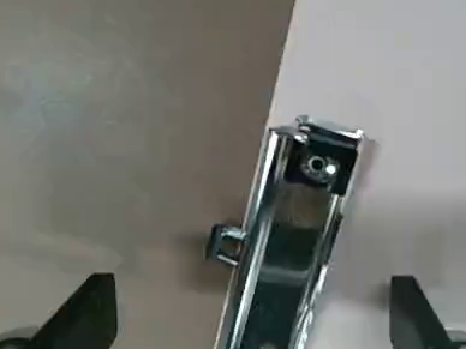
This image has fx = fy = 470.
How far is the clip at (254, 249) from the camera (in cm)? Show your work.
Physical span ≈ 4.0 cm
Endpoints: (211, 237), (326, 271)
Span in pixels = sqrt((326 - 211)^2 + (271 - 237)^2) = 120 px
Depth = focal length * physical span / span in pixels = 470 * 4.0 / 120 = 15.7 cm
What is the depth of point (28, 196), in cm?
17.1
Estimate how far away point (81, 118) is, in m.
0.161
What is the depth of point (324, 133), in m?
0.142
